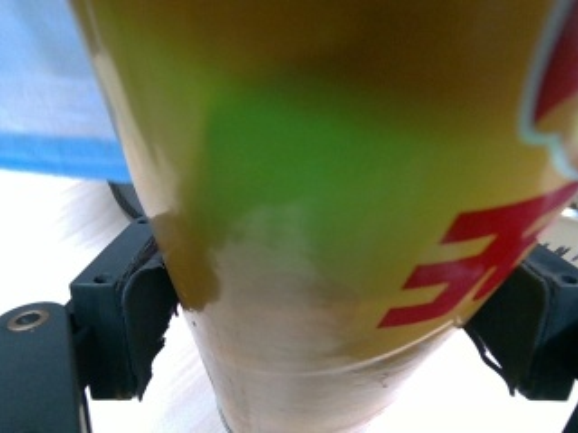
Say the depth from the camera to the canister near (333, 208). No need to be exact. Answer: 4 cm
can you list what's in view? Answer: a printed container, black gripper jaws, something blue, a pale surface
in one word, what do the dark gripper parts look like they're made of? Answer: plastic
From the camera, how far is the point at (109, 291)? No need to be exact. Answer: 7 cm
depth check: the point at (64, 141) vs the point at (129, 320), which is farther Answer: The point at (64, 141)
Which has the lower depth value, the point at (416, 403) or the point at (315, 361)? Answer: The point at (315, 361)
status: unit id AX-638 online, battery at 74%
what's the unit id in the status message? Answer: the unit id is AX-638.
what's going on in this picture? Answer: a close-up of a yellowish container with green and red printing, sitting between the black jaws of a gripper over a pale surface.
